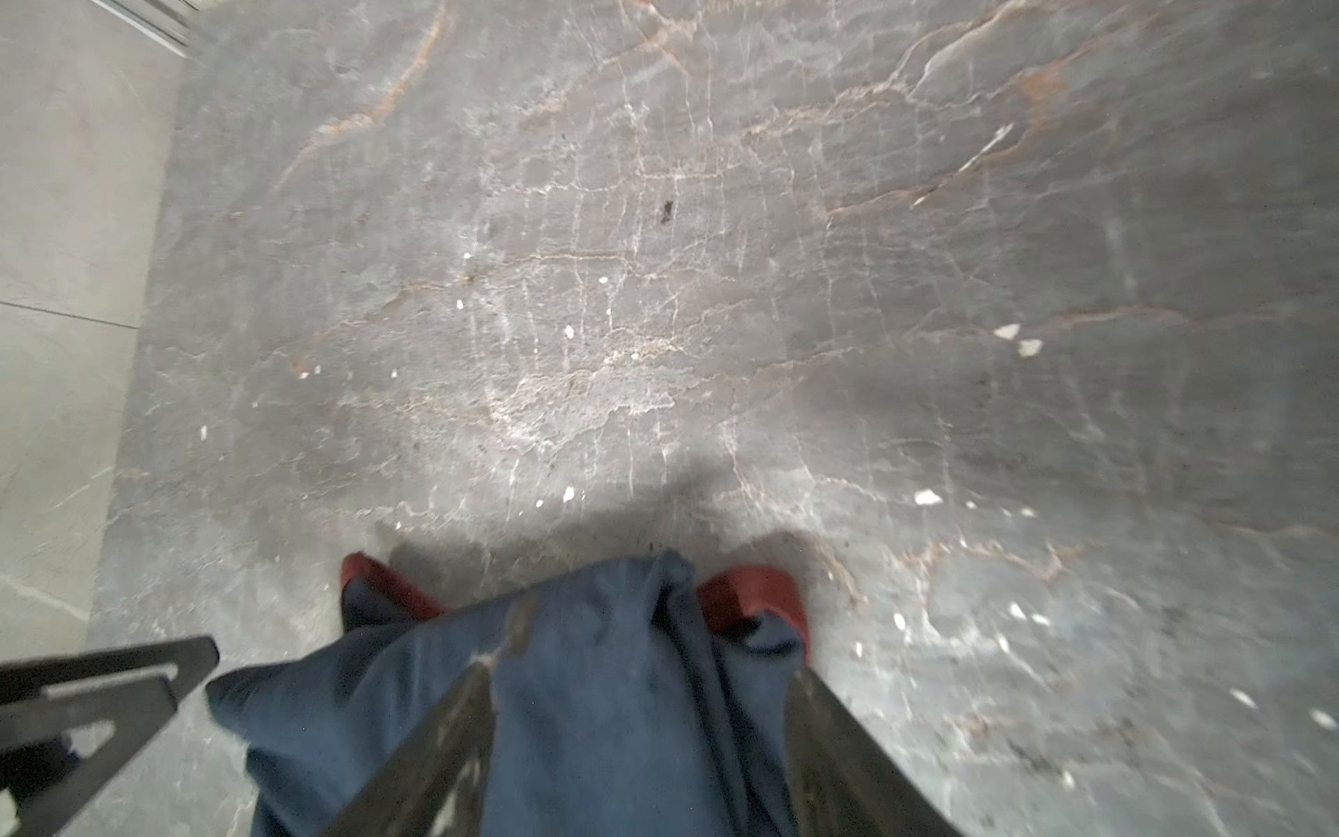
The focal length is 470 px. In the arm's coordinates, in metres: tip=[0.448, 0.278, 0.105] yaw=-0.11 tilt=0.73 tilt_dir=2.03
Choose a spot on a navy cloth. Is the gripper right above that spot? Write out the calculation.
Navy cloth: at (648, 780)
Where the gripper would land: (738, 598)
Offset right in the picture ~ -0.025 m
Offset up in the picture ~ -0.049 m
Picture right, in the arm's axes = (cos(yaw), sin(yaw)) = (cos(-0.11), sin(-0.11)) = (0.994, -0.110)
Picture up, in the arm's axes = (-sin(yaw), cos(yaw)) = (0.110, 0.994)
Move = offset right * picture right + offset up * picture up = -0.025 * (0.994, -0.110) + (-0.049) * (0.110, 0.994) = (-0.030, -0.046) m
Target = tip + move = (0.448, 0.278) + (-0.030, -0.046) = (0.418, 0.232) m
Length of the move = sqrt((-0.030)**2 + (-0.046)**2) = 0.055 m
Lined up (within 0.02 m)? 0.055 >= 0.02, so no
